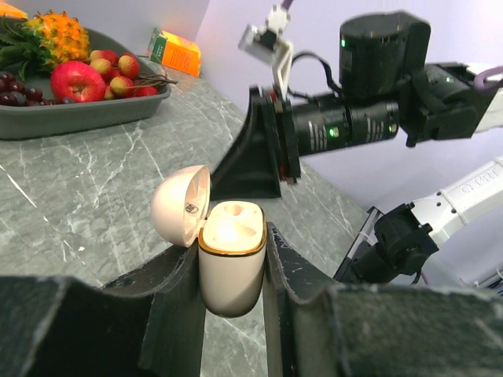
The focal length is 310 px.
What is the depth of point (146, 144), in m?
0.55
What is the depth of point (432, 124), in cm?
28.5
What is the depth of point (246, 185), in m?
0.32
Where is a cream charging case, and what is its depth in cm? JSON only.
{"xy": [231, 233], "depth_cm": 10.7}
